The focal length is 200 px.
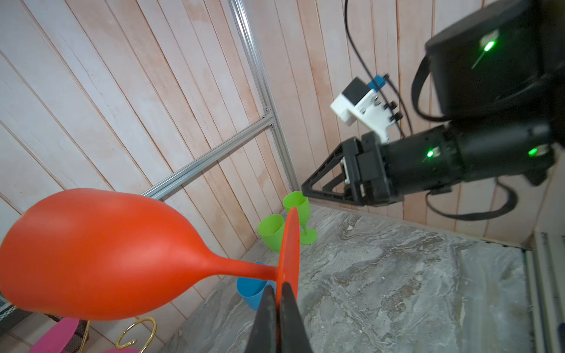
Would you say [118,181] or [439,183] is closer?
[439,183]

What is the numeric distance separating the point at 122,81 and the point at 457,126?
66.1 cm

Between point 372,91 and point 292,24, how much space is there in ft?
1.687

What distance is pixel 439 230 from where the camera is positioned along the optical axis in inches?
22.60

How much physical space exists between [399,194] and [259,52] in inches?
27.68

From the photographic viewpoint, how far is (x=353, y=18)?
50.5 cm

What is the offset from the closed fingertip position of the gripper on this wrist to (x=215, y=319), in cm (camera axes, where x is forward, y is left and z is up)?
(49.7, 18.1, -33.3)

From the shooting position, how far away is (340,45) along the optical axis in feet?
1.810

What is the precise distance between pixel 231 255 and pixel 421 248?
0.620 meters

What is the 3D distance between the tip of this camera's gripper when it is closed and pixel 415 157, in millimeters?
182

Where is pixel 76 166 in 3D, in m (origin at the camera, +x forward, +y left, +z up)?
(0.451, 0.456, 0.033)

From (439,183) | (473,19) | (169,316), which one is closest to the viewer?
(473,19)

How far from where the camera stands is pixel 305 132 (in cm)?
77.9

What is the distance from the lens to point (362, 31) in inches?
19.99

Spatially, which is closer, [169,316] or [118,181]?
[118,181]

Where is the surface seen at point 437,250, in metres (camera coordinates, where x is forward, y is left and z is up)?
(0.532, -0.435, -0.171)

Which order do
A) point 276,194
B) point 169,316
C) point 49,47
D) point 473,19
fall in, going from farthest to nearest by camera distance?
point 276,194 > point 169,316 > point 49,47 > point 473,19

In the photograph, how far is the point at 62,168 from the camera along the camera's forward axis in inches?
17.15

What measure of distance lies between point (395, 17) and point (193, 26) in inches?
21.50

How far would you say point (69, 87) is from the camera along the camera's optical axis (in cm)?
43.5

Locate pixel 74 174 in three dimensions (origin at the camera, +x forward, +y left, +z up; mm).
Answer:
(448, 460, 18)

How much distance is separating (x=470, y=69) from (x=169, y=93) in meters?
0.640

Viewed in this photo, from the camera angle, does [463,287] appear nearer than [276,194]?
Yes

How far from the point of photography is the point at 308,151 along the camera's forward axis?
81.6 centimetres

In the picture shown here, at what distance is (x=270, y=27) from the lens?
0.644 meters

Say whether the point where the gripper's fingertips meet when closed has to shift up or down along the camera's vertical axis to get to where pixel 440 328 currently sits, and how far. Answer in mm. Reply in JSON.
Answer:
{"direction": "down", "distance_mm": 230}

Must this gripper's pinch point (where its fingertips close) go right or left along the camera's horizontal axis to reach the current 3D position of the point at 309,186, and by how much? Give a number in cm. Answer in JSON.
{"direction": "right", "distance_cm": 4.3}
